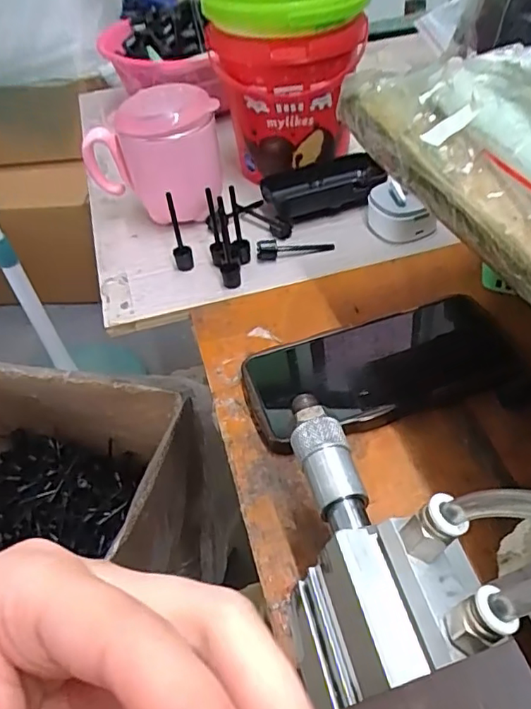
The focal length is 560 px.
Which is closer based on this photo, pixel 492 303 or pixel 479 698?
pixel 479 698

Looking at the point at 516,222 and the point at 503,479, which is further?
the point at 503,479

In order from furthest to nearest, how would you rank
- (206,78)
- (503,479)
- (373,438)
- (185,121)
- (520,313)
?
1. (206,78)
2. (185,121)
3. (520,313)
4. (373,438)
5. (503,479)

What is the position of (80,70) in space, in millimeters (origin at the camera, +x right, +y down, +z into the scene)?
(-403, -616, 1315)

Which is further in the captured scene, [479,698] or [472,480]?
[472,480]

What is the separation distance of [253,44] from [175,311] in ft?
0.69

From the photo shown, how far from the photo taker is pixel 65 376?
2.599ft

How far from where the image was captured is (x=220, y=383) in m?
0.37

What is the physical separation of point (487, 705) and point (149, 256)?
421mm

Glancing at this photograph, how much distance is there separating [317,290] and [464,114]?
0.18 metres

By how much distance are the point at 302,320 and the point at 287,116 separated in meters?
0.19

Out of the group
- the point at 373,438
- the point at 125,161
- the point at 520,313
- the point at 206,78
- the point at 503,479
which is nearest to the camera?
the point at 503,479

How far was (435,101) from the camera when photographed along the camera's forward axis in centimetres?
27.5

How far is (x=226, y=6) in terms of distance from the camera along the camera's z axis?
1.477 feet

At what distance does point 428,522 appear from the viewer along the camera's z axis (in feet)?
0.56

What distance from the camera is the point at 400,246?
47.0 centimetres

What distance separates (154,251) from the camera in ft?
1.59

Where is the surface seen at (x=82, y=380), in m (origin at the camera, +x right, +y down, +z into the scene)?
(-0.250, 0.039, 0.781)

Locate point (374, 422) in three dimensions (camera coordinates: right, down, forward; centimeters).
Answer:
(6.4, 4.1, 32.3)

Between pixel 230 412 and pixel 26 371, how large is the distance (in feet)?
1.81

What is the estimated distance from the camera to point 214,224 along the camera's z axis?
0.50 meters

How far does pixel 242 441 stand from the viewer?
330mm

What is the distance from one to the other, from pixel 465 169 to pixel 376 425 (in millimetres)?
147
